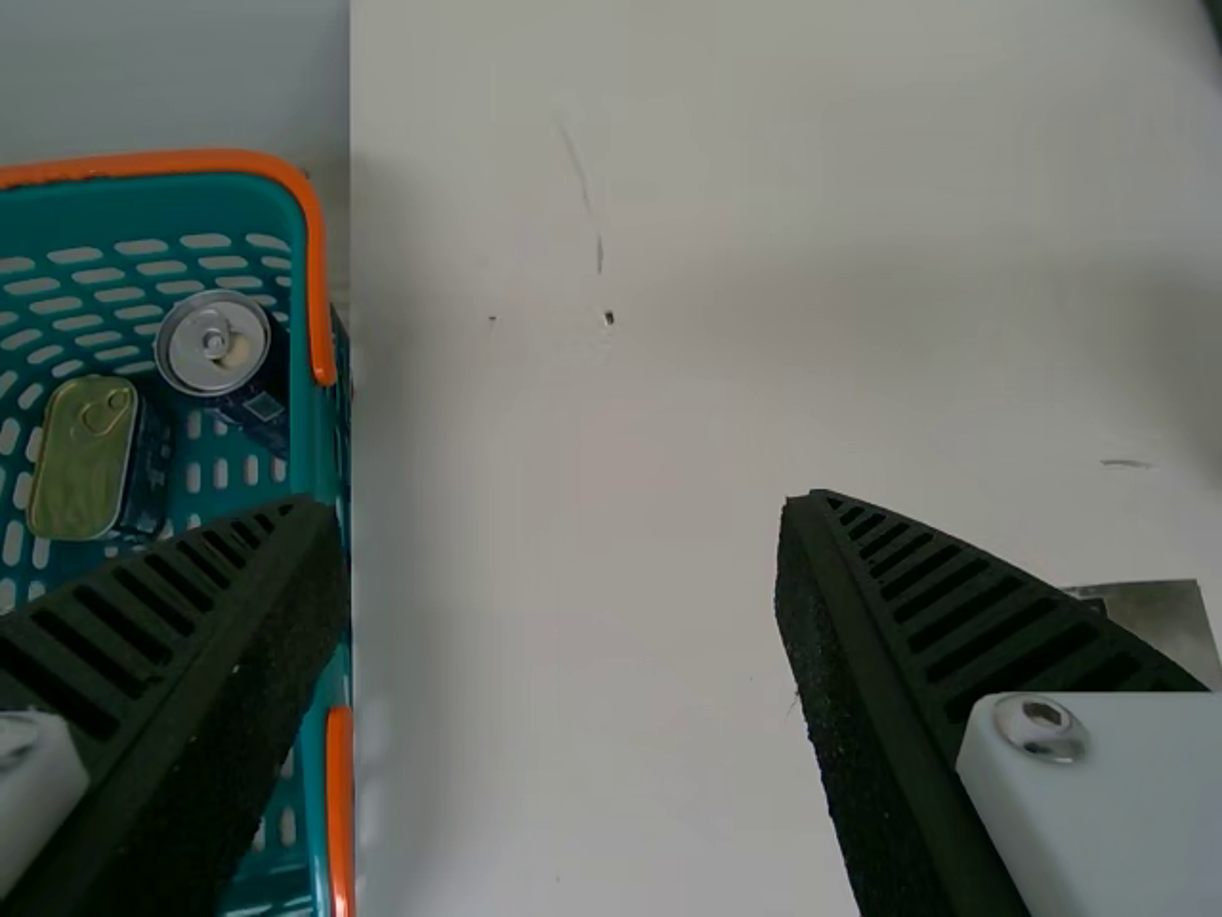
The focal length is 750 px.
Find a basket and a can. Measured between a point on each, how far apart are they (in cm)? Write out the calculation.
Basket: pixel (117, 237), depth ≈ 37.3 cm
Can: pixel (222, 352), depth ≈ 34.8 cm
Offset across the image ≈ 9.1 cm
Depth offset = 37.3 - 34.8 = 2.5 cm
Distance = sqrt(offset across the image^2 + depth offset^2) = sqrt(9.1^2 + 2.5^2) = 9.4 cm
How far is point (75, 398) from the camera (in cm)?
45.1
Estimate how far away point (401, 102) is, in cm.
40.1
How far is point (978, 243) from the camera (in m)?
0.382
